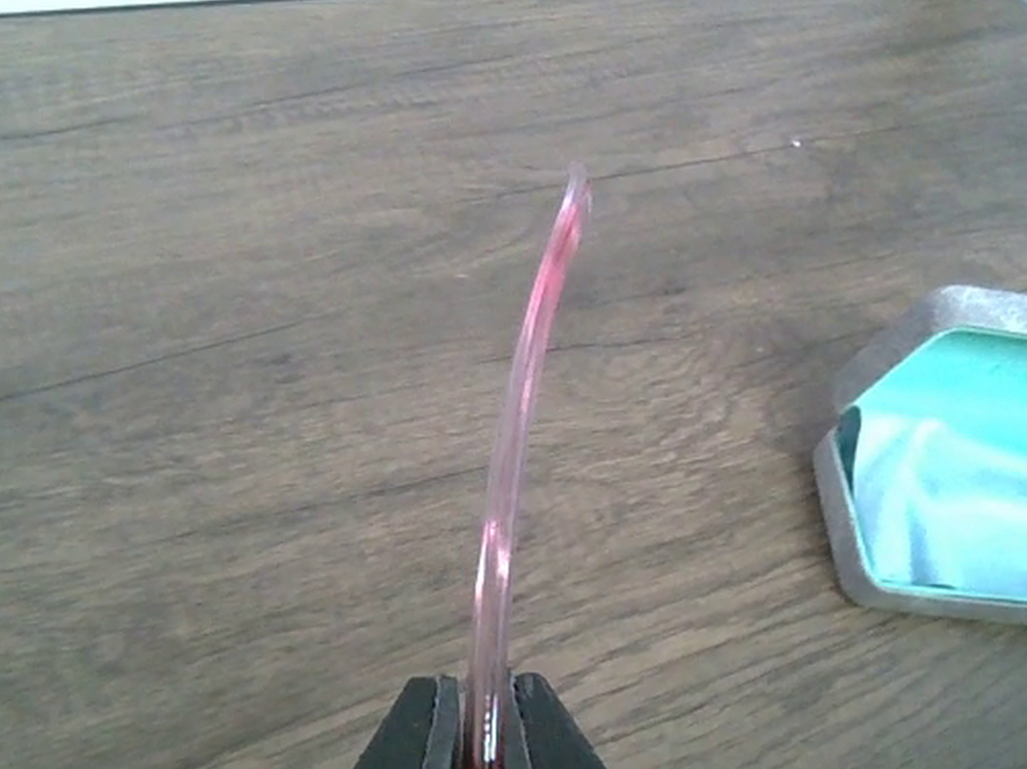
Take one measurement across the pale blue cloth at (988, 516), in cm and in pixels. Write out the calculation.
Actual span ≈ 5.4 cm
Edges: (977, 596), (998, 450)
Apparent span = sqrt((998 - 977)^2 + (596 - 450)^2) = 148 px
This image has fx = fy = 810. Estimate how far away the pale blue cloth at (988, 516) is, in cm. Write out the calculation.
Distance = focal length * actual span / apparent span = 810 * 5.4 / 148 = 29.6 cm
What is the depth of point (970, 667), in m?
0.27
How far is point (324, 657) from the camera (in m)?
0.23
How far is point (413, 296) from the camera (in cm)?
32.0
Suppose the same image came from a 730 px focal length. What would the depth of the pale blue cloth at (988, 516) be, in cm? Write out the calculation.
Distance = focal length * actual span / apparent span = 730 * 5.4 / 148 = 26.6 cm
